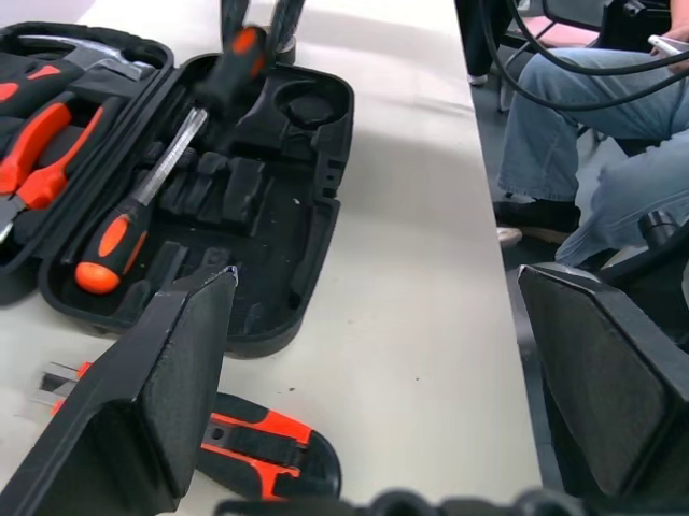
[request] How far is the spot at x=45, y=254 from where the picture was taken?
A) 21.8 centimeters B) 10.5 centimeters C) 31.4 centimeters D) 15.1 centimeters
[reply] A)
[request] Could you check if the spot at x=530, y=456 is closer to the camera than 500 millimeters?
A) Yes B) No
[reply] A)
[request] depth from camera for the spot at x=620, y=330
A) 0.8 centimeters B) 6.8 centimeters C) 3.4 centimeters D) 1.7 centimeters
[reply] B)
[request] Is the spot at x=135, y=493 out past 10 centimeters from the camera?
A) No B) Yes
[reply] A)
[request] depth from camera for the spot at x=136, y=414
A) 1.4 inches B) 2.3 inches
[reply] B)
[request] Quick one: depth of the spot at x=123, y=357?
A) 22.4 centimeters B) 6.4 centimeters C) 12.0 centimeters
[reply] B)
